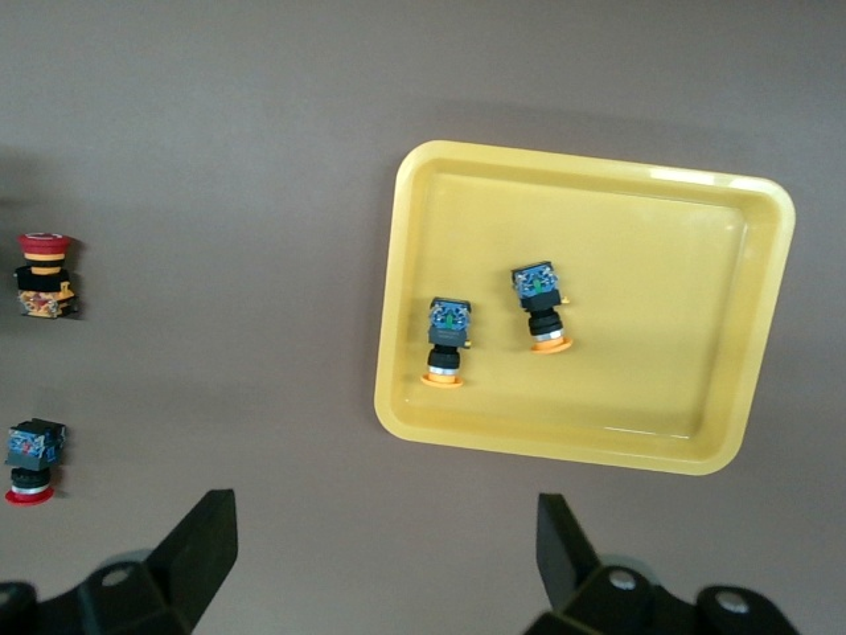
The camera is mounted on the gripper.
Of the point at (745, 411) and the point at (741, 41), the point at (741, 41) is lower.
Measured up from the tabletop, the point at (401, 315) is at 2.1 centimetres.
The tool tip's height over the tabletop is 31.9 centimetres.
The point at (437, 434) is 2.3 centimetres above the tabletop.
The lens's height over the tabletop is 46.9 centimetres.
